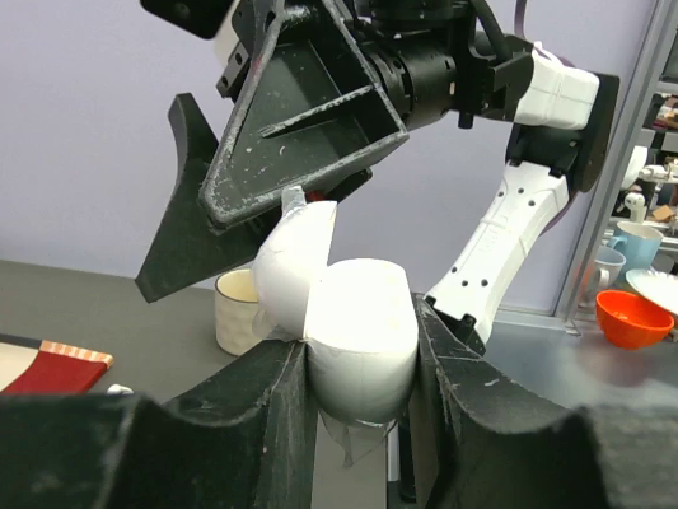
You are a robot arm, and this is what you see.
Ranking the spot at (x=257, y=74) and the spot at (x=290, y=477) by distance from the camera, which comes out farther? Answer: the spot at (x=257, y=74)
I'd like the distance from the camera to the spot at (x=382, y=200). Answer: around 776mm
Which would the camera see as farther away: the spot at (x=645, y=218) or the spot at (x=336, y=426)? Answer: the spot at (x=645, y=218)
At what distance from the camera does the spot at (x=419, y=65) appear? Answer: around 272mm
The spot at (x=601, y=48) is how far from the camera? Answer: around 655mm
